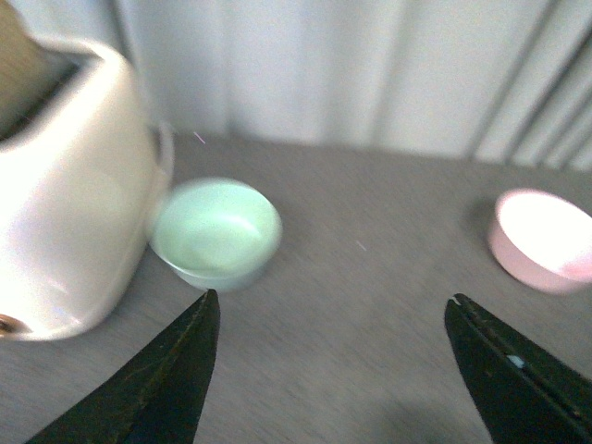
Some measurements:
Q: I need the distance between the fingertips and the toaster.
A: roughly 25.1 centimetres
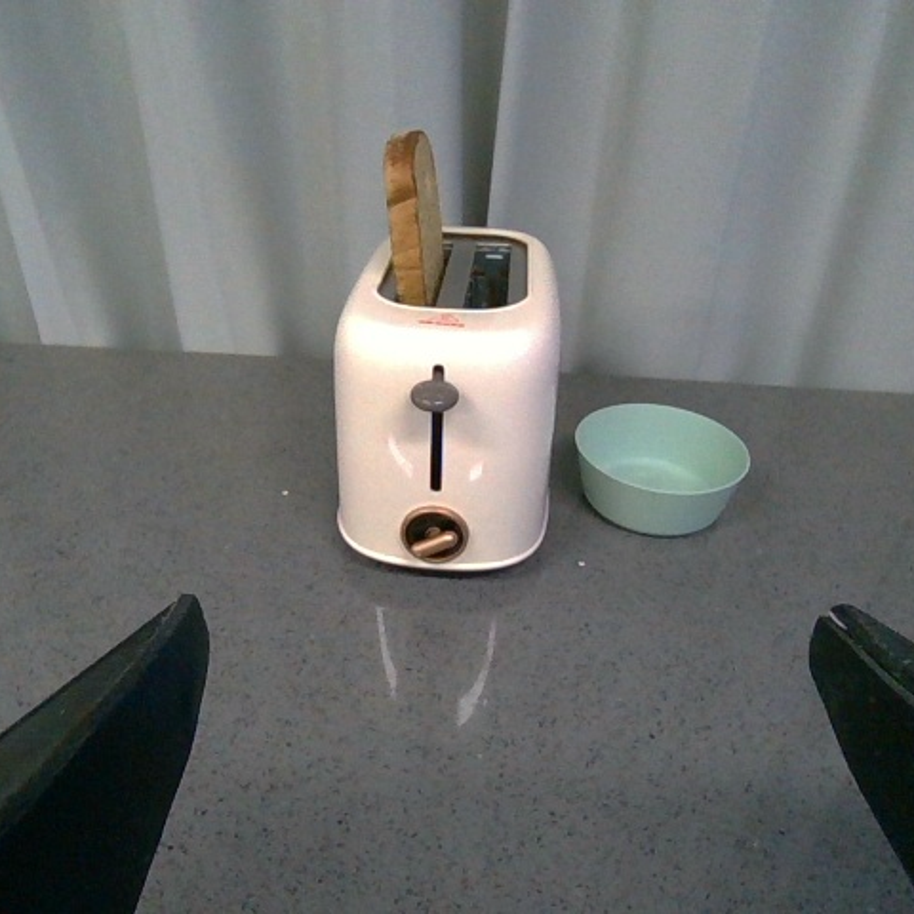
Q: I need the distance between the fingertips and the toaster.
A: roughly 28.5 centimetres
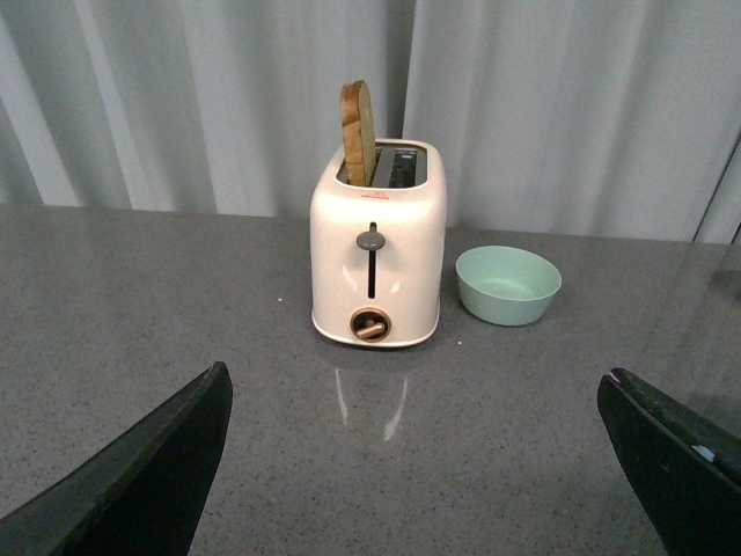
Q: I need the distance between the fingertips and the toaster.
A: roughly 29.1 centimetres
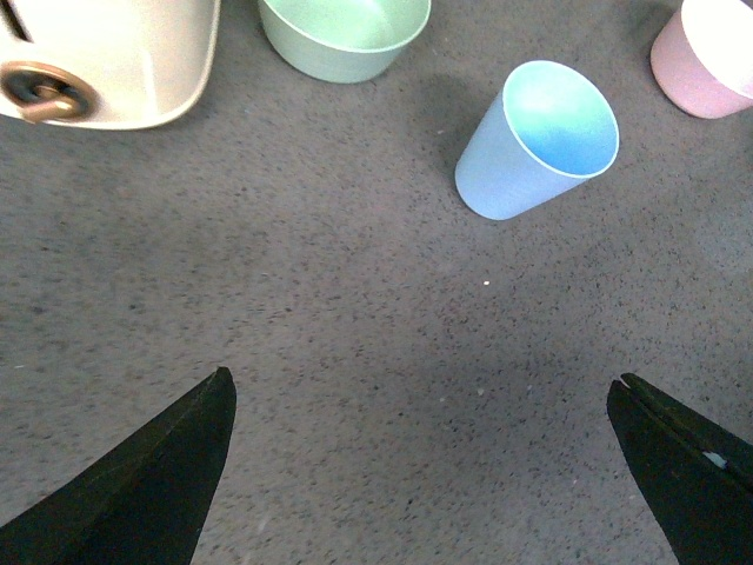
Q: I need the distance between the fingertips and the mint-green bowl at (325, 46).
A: roughly 24.4 centimetres
